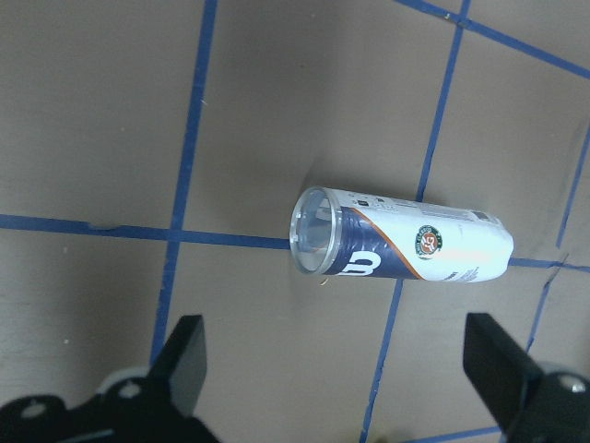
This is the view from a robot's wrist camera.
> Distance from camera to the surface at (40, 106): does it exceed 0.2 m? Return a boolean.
true
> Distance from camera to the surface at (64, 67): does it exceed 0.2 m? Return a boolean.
true
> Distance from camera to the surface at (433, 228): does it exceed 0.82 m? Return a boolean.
false
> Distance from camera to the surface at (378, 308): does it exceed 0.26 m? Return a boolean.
true
